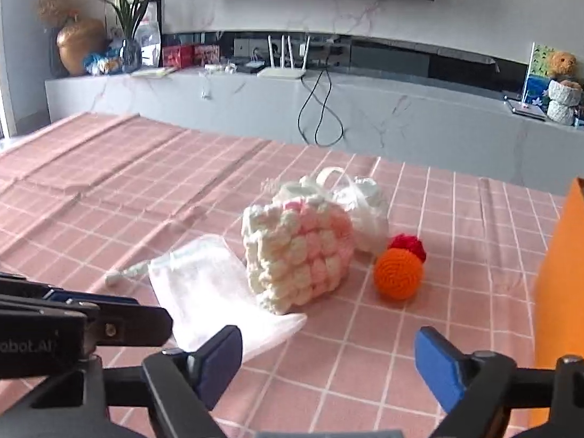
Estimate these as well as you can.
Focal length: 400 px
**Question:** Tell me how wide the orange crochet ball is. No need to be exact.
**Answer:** Approximately 4 cm.

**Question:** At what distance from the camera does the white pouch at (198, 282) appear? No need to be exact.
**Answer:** Approximately 33 cm.

